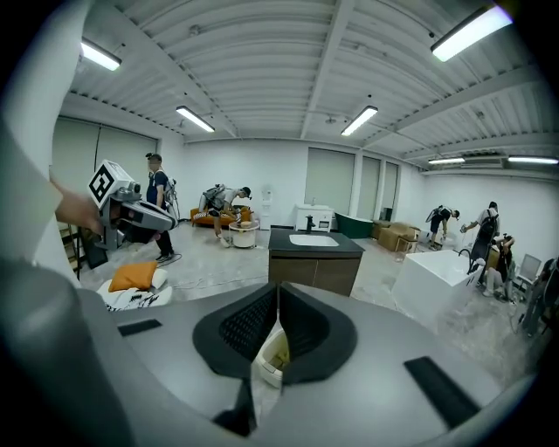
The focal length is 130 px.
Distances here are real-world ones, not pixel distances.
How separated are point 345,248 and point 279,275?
0.582m

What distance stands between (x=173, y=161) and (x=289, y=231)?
4.407 metres

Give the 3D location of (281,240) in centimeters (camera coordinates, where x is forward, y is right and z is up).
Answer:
(112.5, 2.0, -15.5)

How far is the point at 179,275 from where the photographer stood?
5.057 feet

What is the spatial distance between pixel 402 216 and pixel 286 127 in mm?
4691

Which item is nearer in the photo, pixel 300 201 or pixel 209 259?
pixel 209 259

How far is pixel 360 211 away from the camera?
3892 mm

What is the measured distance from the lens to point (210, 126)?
7.730ft

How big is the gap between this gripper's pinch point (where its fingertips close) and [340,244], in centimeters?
114.6

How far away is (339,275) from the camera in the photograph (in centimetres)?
102.2

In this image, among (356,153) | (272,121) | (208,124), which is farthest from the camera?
(356,153)

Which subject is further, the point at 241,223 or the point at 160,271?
the point at 241,223

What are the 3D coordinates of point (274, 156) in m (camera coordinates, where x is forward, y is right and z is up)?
(3.602, -0.135, 1.893)

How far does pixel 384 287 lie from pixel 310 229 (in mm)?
1449

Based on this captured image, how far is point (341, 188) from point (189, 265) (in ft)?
13.704

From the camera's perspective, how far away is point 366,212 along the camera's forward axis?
3.892 metres

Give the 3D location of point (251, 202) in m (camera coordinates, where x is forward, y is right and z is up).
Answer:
(3.892, -0.816, 0.604)

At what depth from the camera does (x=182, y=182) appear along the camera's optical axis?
3.865 meters

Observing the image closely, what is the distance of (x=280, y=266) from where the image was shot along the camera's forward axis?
0.993 metres

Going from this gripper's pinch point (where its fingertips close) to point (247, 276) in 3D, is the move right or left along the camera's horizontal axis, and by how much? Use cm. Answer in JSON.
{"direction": "left", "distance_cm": 43.3}

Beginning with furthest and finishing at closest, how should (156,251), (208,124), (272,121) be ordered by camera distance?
(272,121), (208,124), (156,251)

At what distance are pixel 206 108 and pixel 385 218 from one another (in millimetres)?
5874

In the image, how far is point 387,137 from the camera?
227.2 centimetres

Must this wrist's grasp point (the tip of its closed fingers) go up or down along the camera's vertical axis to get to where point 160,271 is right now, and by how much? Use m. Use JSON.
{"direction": "down", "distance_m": 0.453}

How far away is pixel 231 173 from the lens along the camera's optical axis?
148.13 inches

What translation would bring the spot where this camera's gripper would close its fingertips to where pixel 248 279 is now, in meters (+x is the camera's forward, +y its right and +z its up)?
(1.568, -0.406, -0.717)

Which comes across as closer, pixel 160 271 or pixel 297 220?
pixel 160 271
